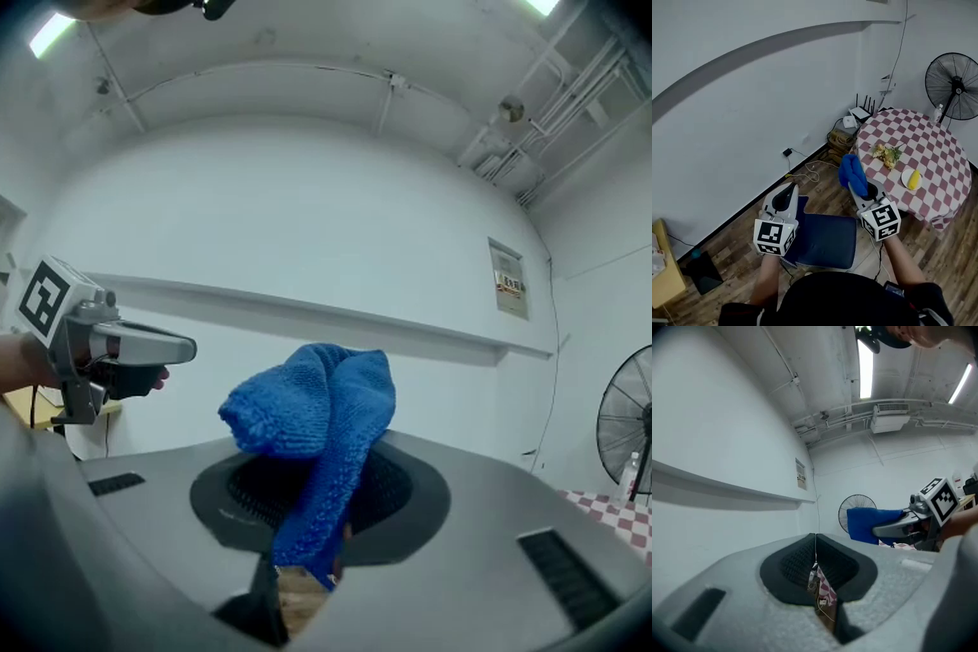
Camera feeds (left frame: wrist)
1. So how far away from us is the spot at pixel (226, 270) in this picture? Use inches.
31.4 inches
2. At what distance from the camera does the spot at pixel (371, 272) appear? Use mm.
885 millimetres
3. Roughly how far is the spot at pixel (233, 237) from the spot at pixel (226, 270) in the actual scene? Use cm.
17.8 centimetres
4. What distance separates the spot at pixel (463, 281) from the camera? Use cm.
96.5 centimetres
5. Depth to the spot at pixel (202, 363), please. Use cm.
87.2 centimetres
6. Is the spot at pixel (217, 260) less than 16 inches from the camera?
no
